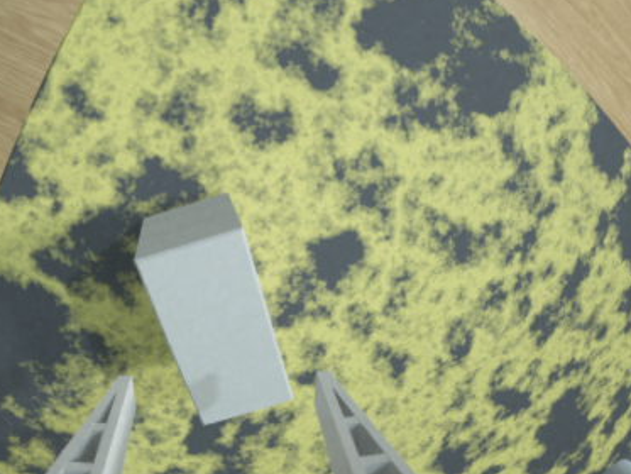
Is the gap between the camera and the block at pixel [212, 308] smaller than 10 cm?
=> Nope.
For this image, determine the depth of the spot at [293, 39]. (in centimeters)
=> 21.3 cm.
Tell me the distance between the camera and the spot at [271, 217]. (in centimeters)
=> 23.9 cm.
